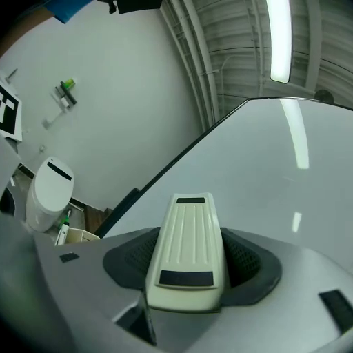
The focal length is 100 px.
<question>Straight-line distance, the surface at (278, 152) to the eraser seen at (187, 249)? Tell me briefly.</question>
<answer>Roughly 0.204m.</answer>
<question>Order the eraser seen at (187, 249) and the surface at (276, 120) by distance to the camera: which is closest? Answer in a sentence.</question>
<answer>Pretty sure it's the eraser seen at (187, 249).</answer>
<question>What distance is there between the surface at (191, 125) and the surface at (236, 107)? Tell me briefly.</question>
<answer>Approximately 1.863m.</answer>
